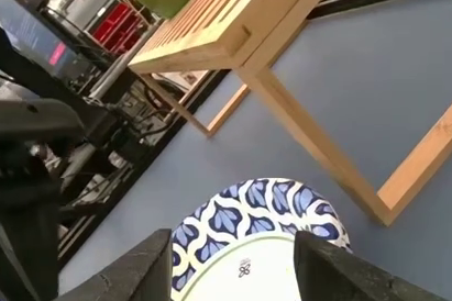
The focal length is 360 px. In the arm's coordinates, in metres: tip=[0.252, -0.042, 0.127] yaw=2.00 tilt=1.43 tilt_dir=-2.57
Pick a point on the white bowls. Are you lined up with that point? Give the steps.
White bowls: at (258, 271)
Spot straight below the gripper: below the image
Gap right in the image ≈ -0.063 m
Gap up in the image ≈ 0.108 m
Image right, in the arm's axes = (cos(yaw), sin(yaw)) = (cos(2.00), sin(2.00)) = (-0.416, 0.909)
Image up, in the arm's axes = (-sin(yaw), cos(yaw)) = (-0.909, -0.416)
Move = gap right × image right + gap up × image up = -0.063 × (-0.416, 0.909) + 0.108 × (-0.909, -0.416) = (-0.072, -0.102) m
New position = tip + move = (0.252, -0.042) + (-0.072, -0.102) = (0.180, -0.144) m
Distance to move = √((-0.072)² + (-0.102)²) = 0.125 m
Lined up (within 0.02 m)? 0.125 ≥ 0.02, so no
